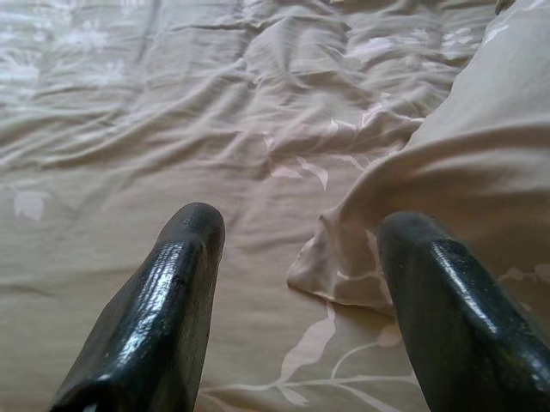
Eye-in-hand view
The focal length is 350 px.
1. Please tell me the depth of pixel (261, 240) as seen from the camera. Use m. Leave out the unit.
0.321
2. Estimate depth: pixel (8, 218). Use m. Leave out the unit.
0.333
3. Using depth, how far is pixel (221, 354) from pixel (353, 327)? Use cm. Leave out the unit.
10.4
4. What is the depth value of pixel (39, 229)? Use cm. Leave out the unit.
32.6
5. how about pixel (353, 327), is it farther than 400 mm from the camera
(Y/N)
N
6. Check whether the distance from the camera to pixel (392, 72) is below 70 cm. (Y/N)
Y
